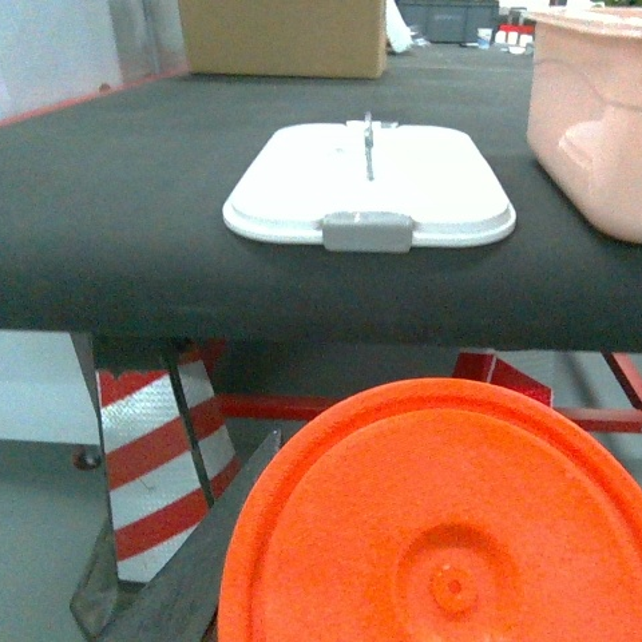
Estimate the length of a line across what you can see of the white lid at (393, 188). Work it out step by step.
Actual size ~ 23.1 cm
Edges: (243, 179), (506, 195)
Apparent size = sqrt((506 - 243)**2 + (195 - 179)**2) = 263 px
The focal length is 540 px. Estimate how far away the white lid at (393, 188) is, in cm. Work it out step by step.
Distance from the camera = focal length * actual size / apparent size = 540 * 23.1 / 263 = 47.4 cm
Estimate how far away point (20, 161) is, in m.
0.608
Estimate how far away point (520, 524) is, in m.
0.063
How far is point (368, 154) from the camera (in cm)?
54.9
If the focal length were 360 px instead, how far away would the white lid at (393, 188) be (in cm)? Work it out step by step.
Distance from the camera = focal length * actual size / apparent size = 360 * 23.1 / 263 = 31.6 cm
